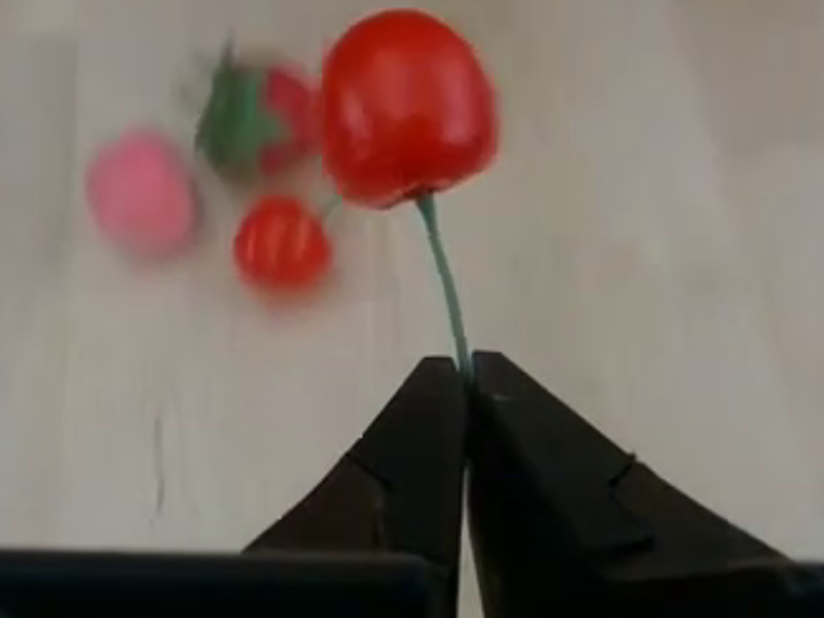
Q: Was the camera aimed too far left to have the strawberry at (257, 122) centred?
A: no
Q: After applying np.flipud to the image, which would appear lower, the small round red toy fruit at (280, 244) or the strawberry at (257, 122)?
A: the strawberry
